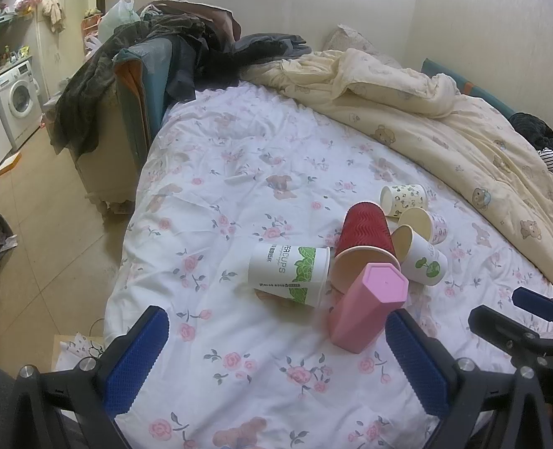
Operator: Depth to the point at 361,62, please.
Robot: 59.5 cm.
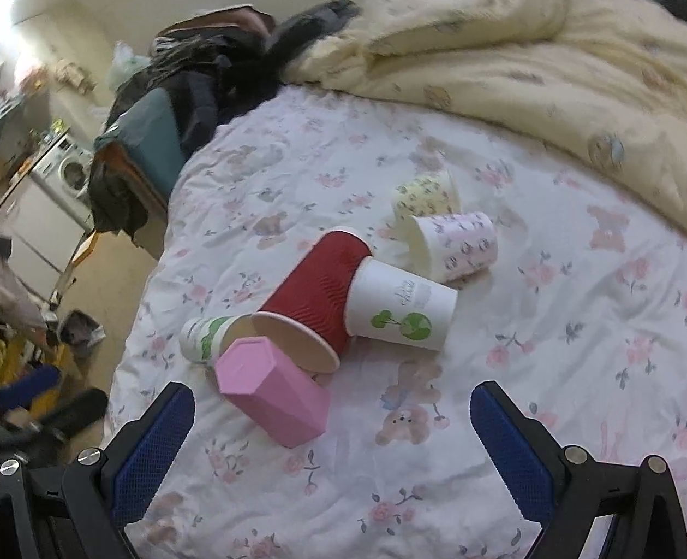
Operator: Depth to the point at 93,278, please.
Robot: 171.9 cm.
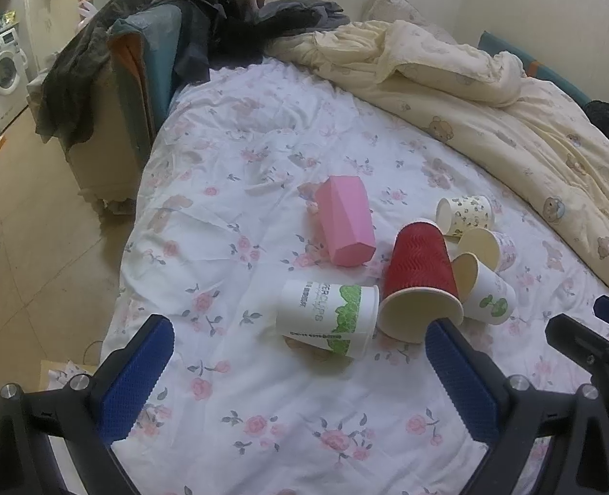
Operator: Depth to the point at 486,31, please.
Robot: 111.9 cm.
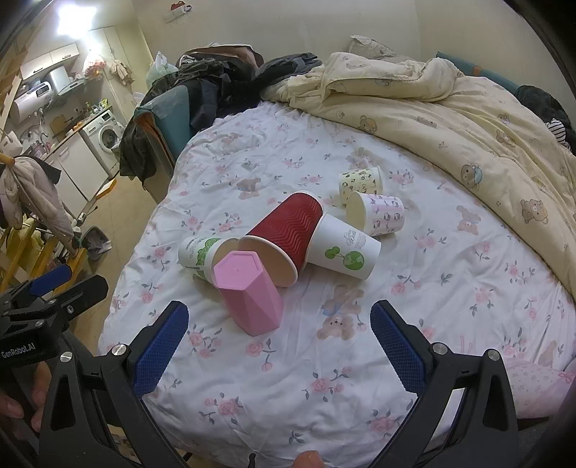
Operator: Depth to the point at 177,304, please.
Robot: 10.5 cm.
